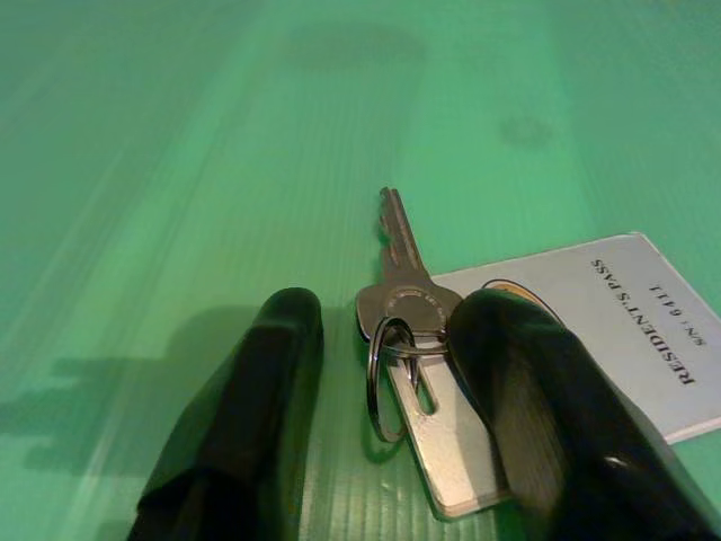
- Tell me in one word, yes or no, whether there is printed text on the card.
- Yes
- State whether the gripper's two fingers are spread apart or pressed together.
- Spread apart
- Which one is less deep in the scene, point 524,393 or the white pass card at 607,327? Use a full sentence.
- From the camera's viewpoint, the closer of point 524,393 and the white pass card at 607,327 is point 524,393.
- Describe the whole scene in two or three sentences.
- Two dark gripper fingers reach in over a green, finely ribbed surface. Near them lie a metal key on a ring with a flat metal tag, and a pale card printed with "RESIDENT'S PASS". The rest of the green surface is mostly bare, with a few faint marks and shadows.
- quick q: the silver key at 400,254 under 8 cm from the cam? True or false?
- False.
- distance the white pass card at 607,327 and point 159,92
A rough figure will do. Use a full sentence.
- Measured in 3D, the distance from the white pass card at 607,327 to point 159,92 is 17 cm.
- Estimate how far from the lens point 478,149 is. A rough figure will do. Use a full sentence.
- The estimated depth of point 478,149 from the camera is 16 cm.
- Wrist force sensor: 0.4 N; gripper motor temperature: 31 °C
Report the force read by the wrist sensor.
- 0.4 N
